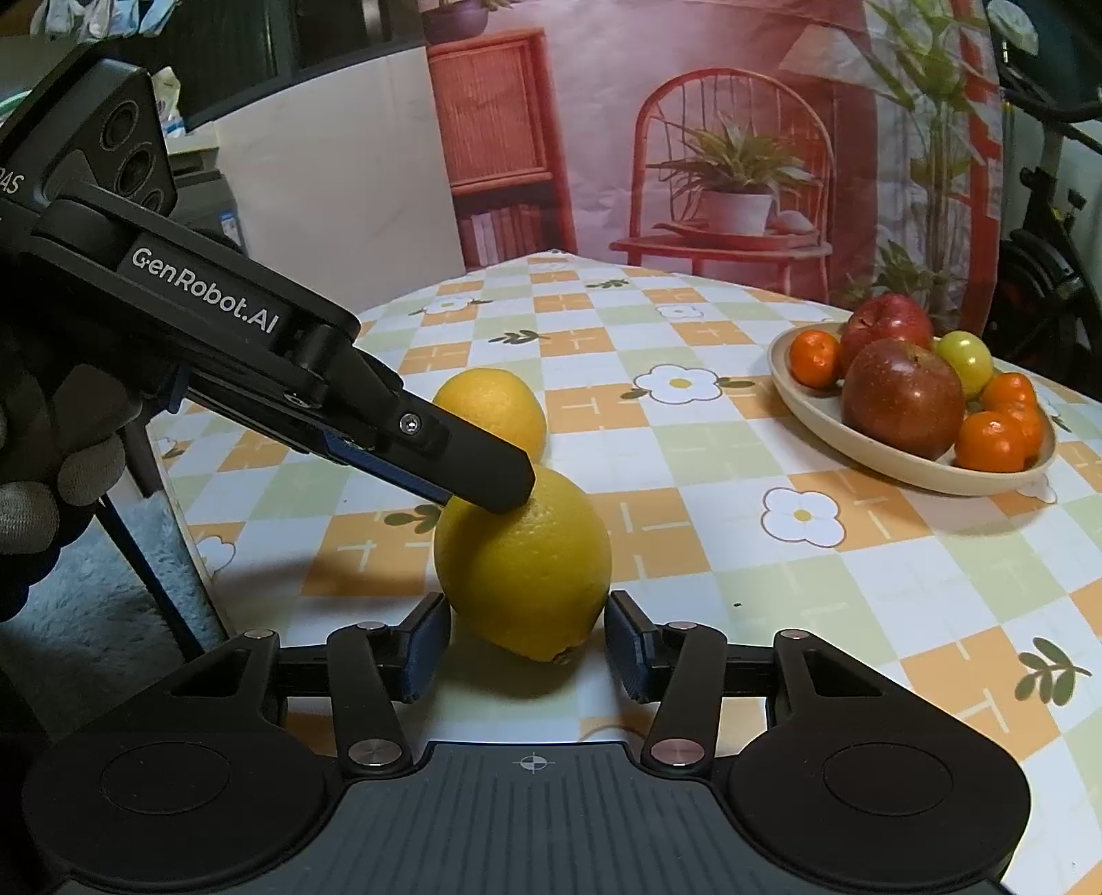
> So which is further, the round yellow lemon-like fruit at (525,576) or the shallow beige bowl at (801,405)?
The shallow beige bowl.
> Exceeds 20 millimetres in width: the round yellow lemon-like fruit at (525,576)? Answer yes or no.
Yes.
